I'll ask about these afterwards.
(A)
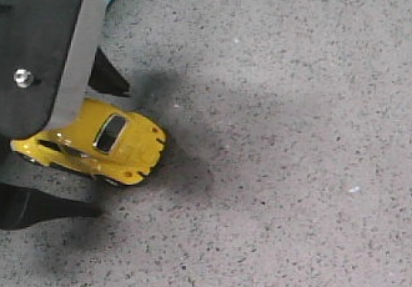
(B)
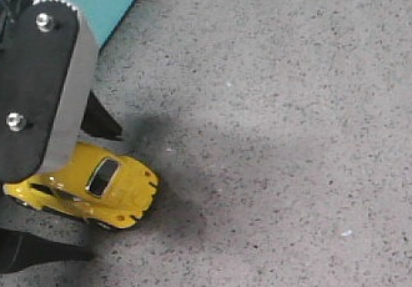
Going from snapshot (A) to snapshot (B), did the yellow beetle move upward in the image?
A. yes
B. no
B
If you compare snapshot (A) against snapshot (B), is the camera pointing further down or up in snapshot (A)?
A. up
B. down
B
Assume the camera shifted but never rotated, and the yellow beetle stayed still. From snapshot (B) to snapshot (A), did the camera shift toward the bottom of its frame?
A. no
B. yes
B
